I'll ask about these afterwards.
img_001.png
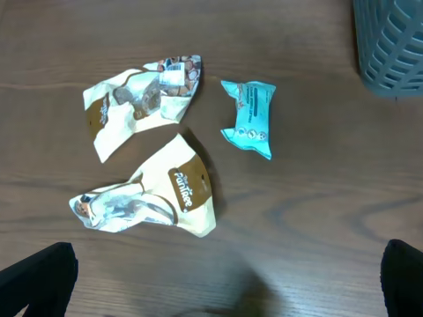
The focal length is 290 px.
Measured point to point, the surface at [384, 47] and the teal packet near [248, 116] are 18.0 cm apart.
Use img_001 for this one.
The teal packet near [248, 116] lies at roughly 41.0 cm from the camera.
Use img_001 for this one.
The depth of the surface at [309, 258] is 39.2 cm.
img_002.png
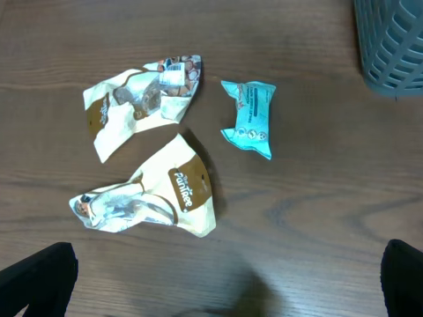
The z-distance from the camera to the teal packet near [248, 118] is 40.9 cm.
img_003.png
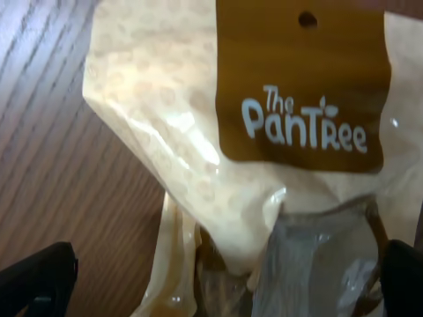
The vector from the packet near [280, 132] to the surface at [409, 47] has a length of 7.3 cm.
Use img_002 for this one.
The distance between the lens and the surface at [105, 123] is 46.8 cm.
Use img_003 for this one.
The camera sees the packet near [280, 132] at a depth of 9.6 cm.
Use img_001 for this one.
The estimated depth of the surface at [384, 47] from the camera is 32.4 cm.
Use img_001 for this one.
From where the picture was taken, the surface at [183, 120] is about 47.8 cm away.
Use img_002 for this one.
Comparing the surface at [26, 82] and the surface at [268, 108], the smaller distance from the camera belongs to the surface at [268, 108].
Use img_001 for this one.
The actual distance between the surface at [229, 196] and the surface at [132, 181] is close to 15.2 cm.
